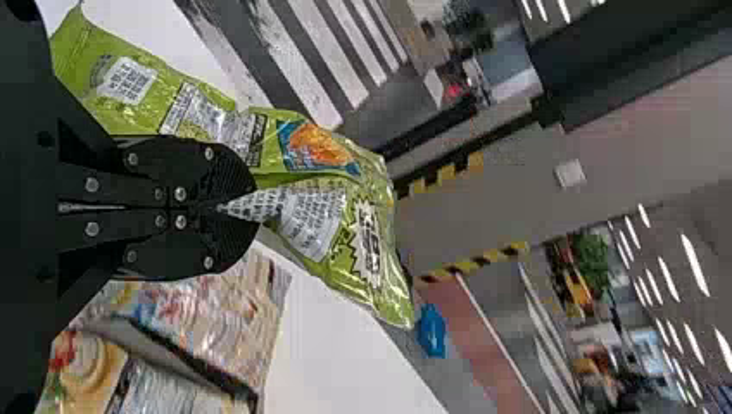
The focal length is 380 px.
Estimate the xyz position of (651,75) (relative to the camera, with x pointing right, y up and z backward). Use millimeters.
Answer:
(846, 395, -1123)

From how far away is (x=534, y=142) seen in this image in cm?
201.2

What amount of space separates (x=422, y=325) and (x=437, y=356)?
0.790ft

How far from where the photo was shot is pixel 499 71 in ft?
42.304

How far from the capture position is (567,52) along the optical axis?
1.202m

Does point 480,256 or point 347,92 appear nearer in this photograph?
point 480,256

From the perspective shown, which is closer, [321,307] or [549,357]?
[321,307]

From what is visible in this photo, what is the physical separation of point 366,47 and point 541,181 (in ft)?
9.047

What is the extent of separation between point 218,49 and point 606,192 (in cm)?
212.6

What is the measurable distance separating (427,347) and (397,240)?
0.699 meters

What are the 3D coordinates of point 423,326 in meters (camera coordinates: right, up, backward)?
(0.326, -0.764, -2.352)

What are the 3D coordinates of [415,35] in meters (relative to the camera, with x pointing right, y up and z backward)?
(0.786, 3.095, -6.788)

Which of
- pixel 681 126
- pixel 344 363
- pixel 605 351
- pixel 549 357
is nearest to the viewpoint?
pixel 344 363

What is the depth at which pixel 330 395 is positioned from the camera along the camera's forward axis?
484 millimetres

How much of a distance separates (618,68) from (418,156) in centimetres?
144.7

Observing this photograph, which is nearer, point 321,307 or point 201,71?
point 201,71

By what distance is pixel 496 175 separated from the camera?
6.988 feet

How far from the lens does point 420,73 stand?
621.1 centimetres

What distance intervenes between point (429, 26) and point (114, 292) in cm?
949.0

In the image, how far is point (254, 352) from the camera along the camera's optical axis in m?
0.388

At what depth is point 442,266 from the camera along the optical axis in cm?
243.5

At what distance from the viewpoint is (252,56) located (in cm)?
204.6

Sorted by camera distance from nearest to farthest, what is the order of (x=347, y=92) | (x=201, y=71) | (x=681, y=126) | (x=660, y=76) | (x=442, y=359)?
(x=201, y=71), (x=660, y=76), (x=681, y=126), (x=442, y=359), (x=347, y=92)
